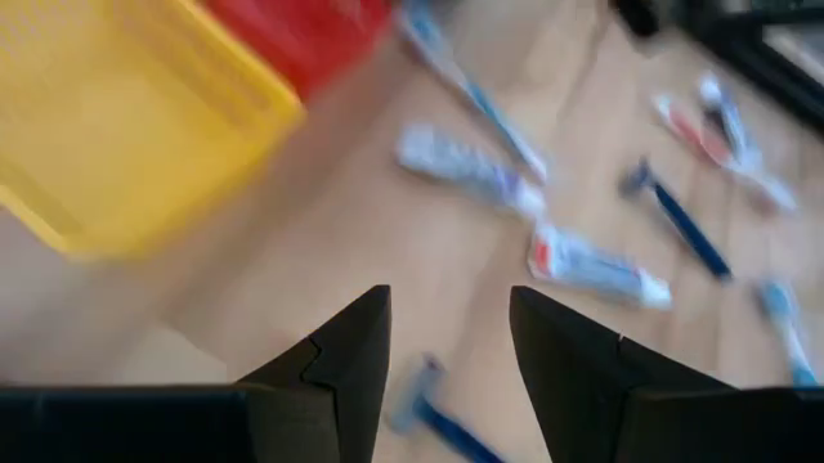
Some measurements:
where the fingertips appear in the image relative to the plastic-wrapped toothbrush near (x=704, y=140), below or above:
Below
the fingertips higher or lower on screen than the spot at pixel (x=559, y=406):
Higher
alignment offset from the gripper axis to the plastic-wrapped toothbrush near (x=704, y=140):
Right 27.1 cm, up 0.5 cm
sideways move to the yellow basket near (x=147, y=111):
Left 16.0 cm
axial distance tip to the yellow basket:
14.3 cm
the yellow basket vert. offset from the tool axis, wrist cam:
Up 4.2 cm
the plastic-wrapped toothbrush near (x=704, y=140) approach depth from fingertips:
31.5 cm
